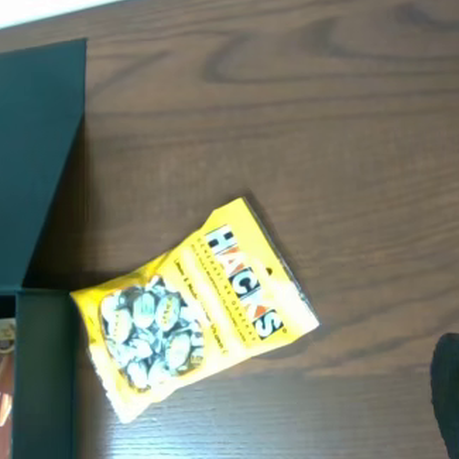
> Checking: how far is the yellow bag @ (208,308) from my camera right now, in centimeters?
34.3 cm
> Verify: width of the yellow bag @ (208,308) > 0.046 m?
yes
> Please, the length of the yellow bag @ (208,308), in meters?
0.171 m
